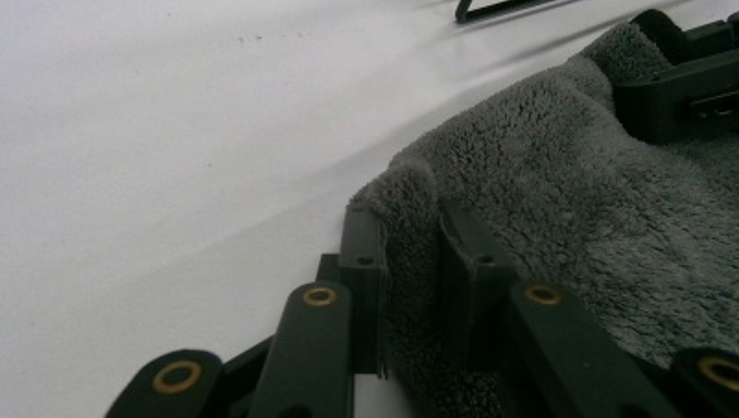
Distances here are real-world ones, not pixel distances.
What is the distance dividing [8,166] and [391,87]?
0.115 metres

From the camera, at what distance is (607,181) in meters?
0.103

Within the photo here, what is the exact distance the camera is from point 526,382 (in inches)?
2.47

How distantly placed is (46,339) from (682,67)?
0.187 meters

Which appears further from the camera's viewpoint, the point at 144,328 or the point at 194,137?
the point at 194,137

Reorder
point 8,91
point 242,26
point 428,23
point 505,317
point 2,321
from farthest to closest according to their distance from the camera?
point 428,23 → point 242,26 → point 8,91 → point 2,321 → point 505,317

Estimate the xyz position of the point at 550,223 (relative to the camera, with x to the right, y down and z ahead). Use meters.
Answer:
(0.043, 0.004, 0.095)

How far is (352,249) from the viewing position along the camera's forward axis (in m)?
0.075

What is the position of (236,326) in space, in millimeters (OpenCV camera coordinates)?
(-33, 29, 98)

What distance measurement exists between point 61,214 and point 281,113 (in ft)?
0.216

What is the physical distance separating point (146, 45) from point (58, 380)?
10.0 centimetres

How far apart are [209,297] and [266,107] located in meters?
0.062

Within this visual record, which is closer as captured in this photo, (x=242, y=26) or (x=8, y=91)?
(x=8, y=91)

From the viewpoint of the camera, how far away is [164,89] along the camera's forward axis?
0.403 feet

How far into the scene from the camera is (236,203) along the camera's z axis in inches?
4.42

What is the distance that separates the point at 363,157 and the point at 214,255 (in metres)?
0.054

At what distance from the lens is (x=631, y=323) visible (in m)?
0.088

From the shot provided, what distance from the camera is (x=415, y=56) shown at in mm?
155

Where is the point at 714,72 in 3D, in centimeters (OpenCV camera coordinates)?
(10.0, -4.0, 11.6)

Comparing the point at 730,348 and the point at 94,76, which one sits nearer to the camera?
the point at 730,348

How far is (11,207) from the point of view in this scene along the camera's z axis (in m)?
0.098

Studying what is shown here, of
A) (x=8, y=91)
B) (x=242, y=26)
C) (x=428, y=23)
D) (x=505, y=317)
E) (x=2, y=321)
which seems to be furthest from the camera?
(x=428, y=23)

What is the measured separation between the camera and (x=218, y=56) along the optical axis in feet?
0.436
